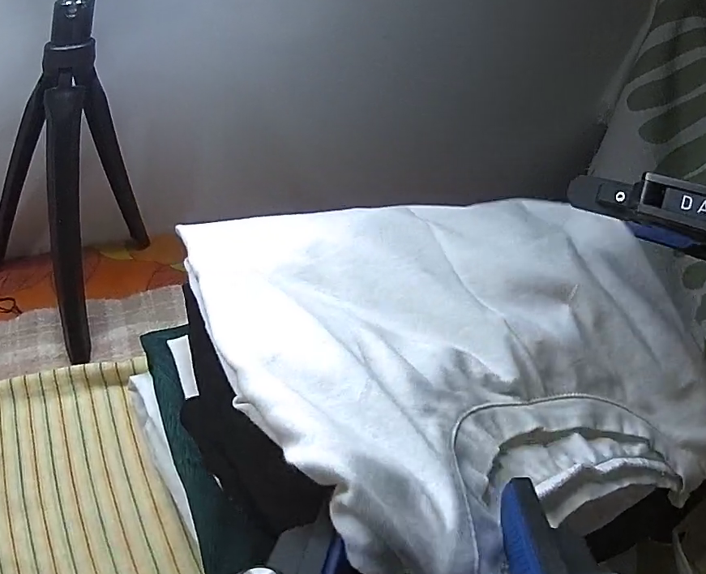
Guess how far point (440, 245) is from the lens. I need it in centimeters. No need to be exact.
22 cm
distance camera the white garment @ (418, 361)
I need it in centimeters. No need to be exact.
15 cm
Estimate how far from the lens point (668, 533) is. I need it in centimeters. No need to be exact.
21 cm
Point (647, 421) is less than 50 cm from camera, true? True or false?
true
